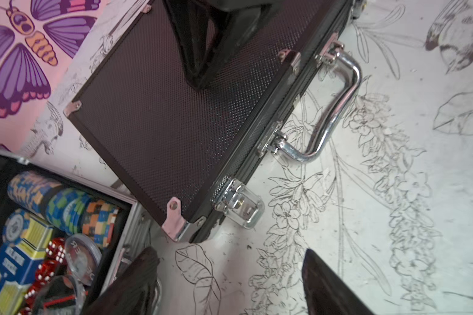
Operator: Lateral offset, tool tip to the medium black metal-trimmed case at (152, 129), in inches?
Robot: left 2.6 inches
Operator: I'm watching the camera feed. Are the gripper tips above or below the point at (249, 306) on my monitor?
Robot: above
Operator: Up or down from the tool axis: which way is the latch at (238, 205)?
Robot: down
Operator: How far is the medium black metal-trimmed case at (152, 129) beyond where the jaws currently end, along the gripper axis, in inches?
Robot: 4.0 inches
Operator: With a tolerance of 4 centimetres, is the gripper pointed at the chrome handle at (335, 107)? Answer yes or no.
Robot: no
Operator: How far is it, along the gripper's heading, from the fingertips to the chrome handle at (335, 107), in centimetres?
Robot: 11.9 centimetres
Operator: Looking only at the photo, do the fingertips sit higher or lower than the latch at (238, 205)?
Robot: lower
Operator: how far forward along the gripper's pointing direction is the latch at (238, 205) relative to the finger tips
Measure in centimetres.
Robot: 6.1 centimetres
